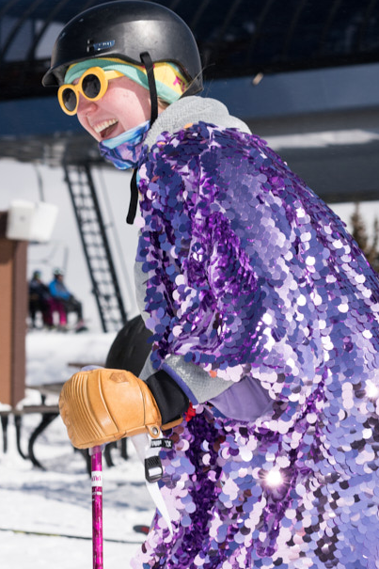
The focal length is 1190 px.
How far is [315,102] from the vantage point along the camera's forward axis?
15.1m

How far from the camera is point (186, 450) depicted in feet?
5.30

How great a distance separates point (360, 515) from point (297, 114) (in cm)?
1398

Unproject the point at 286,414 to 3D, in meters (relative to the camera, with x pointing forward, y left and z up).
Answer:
(1.52, -0.12, -0.16)

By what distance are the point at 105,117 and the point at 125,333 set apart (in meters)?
1.25

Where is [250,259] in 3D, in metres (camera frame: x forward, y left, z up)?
(1.50, -0.08, 0.03)

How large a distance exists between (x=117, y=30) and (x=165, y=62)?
0.09 meters

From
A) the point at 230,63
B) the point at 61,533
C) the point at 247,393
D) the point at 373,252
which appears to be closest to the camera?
the point at 247,393

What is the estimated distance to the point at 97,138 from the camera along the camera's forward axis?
6.14ft

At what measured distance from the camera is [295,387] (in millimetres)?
1487

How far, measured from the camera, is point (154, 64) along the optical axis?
1.86 m

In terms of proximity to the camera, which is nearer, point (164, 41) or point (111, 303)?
point (164, 41)

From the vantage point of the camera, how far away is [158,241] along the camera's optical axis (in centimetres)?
162

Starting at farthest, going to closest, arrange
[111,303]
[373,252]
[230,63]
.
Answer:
[373,252] > [111,303] > [230,63]

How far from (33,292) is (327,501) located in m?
22.2

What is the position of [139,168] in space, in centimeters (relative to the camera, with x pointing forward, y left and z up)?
(165, 7, 16)

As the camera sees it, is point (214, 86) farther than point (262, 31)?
No

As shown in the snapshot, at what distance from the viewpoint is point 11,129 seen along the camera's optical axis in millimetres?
17115

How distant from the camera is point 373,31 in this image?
15.1 metres

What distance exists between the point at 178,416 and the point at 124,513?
5425 millimetres

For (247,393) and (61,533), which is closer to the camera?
(247,393)

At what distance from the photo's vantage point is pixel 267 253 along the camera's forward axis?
150 cm

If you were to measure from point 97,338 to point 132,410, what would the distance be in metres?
14.9
